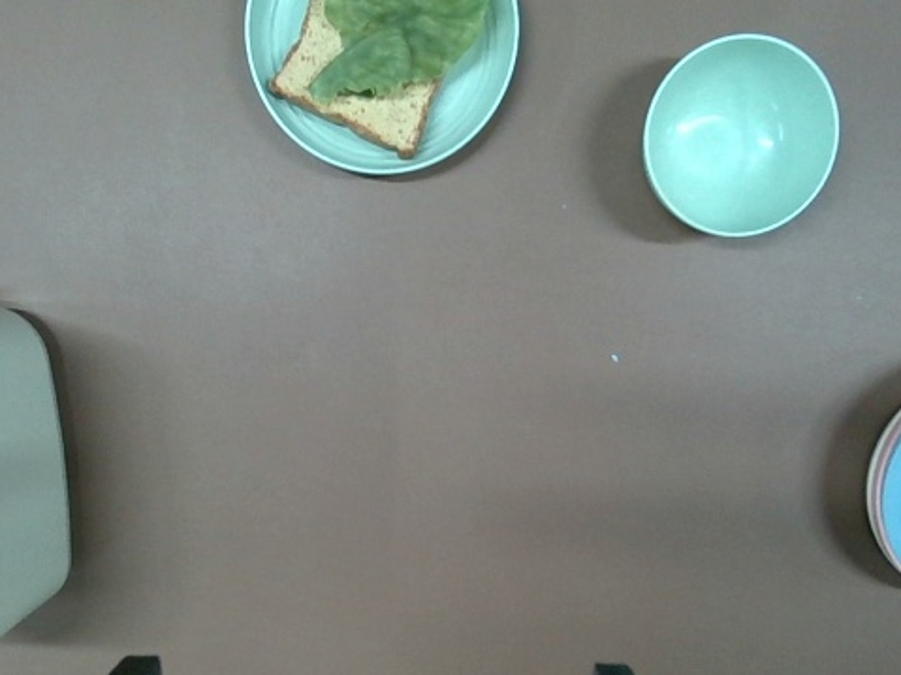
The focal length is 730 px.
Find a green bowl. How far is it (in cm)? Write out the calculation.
Pixel: (742, 132)
Endpoints: (741, 34), (741, 235)
Size in pixels = 235 - 34 = 201 px
Actual size ≈ 13.4 cm
Distance from the camera = focal length × actual size / size in pixels = 730 × 13.4 / 201 = 48.7 cm
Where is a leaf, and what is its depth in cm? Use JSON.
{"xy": [407, 23], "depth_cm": 50.7}
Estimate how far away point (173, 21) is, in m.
0.538
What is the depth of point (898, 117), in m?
0.540
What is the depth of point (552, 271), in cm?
56.5
